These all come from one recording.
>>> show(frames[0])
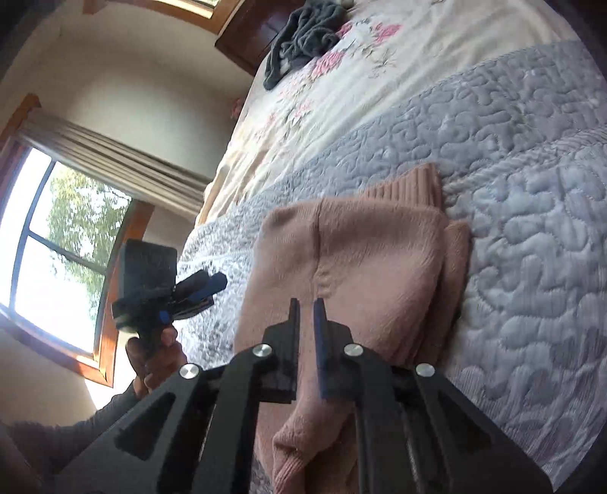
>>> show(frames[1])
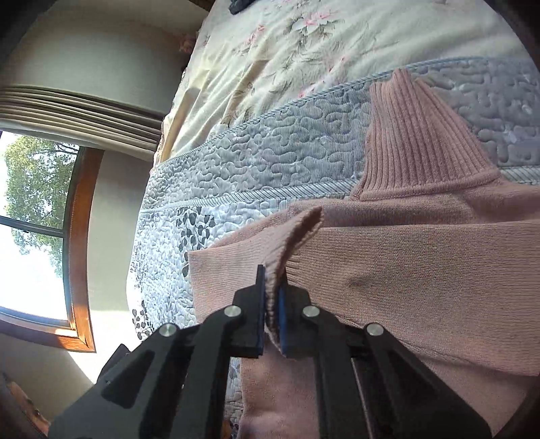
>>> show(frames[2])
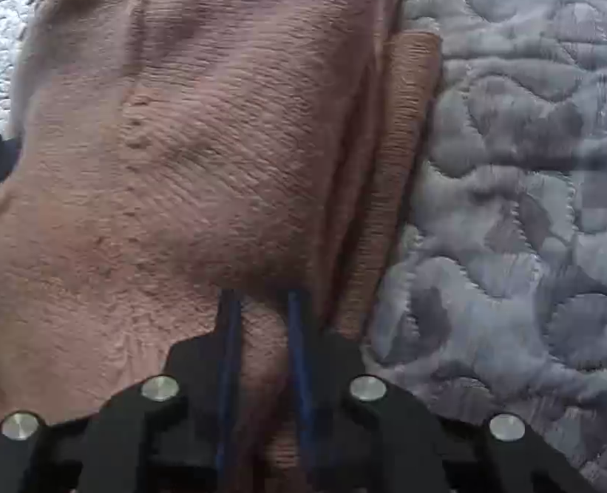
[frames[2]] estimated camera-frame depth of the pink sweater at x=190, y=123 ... 0.142 metres
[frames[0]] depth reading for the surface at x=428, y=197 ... 0.178 metres
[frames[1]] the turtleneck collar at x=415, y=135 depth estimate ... 0.159 metres
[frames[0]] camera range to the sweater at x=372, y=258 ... 0.162 metres
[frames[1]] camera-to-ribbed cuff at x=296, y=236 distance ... 0.138 metres
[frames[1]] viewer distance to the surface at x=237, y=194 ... 0.370 metres
